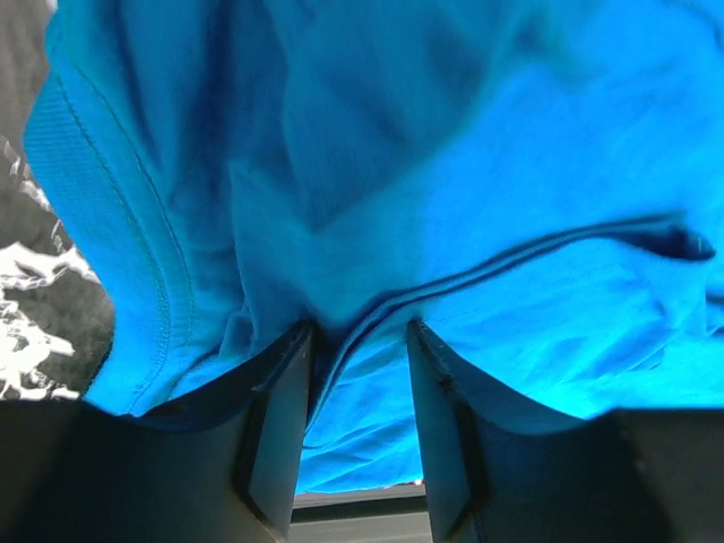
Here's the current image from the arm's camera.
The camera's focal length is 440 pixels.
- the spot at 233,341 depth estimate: 13.8 centimetres
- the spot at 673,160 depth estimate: 12.7 centimetres
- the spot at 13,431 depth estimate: 3.2 centimetres
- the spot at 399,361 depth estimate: 15.7 centimetres
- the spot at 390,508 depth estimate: 28.6 centimetres
